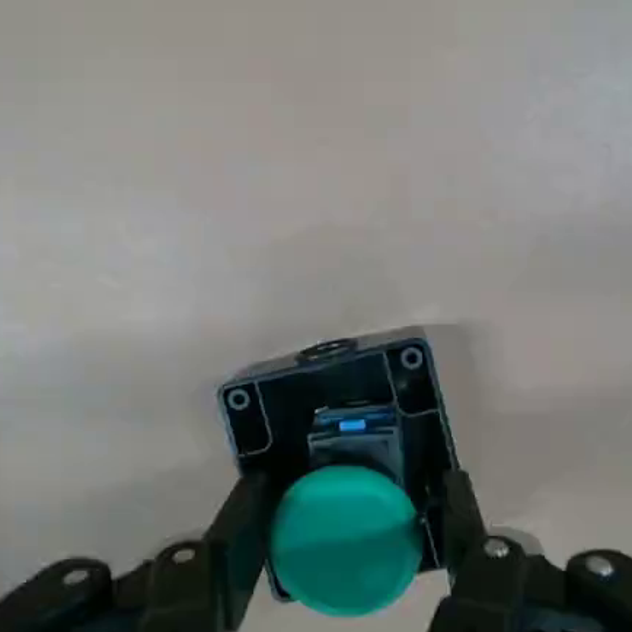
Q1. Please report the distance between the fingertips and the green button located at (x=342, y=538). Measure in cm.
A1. 1.4 centimeters

